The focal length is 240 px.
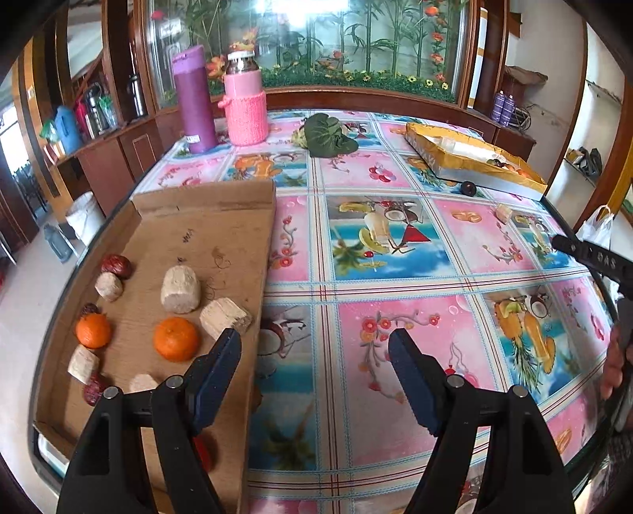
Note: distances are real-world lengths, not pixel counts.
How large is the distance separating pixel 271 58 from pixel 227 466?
146.9cm

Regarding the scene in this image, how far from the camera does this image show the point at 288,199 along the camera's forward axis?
28.5cm

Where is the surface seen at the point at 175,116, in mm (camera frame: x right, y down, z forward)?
(-768, -827, 987)

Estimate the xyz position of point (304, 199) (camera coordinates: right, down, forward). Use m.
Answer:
(-0.014, -0.079, 0.284)

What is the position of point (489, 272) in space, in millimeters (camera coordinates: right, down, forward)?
(190, 7, 216)

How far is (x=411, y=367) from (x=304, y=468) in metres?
0.10

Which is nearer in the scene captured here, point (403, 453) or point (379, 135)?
point (403, 453)

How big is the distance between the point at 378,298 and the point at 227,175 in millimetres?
281

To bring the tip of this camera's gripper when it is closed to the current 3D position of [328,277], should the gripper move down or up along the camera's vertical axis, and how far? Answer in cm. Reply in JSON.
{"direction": "up", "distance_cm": 2.5}

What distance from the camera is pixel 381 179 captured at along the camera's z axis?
322mm

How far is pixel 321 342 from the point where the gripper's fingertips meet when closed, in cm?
4.7

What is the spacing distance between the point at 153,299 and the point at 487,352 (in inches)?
11.80

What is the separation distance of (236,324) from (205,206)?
0.18 metres

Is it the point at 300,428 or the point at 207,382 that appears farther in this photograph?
the point at 300,428

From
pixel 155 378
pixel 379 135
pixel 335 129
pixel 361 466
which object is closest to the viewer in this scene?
pixel 361 466

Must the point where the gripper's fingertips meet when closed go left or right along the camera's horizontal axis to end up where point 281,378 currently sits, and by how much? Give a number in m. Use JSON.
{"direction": "left", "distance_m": 0.023}

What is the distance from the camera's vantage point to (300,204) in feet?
0.91

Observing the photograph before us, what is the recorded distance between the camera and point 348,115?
1.609ft

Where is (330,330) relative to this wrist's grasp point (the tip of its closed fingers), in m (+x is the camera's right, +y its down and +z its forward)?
(0.012, 0.014, 0.048)

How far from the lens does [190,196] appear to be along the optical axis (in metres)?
0.26

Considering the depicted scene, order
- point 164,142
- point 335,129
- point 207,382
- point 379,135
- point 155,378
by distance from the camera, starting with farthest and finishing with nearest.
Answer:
point 164,142 > point 379,135 > point 335,129 > point 155,378 > point 207,382

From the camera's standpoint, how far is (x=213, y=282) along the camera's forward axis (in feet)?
0.66

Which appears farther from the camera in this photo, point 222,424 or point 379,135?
point 379,135

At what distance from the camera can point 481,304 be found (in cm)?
19.0

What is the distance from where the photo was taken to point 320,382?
152 millimetres

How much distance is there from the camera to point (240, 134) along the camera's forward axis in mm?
386

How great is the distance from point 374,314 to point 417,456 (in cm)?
11.7
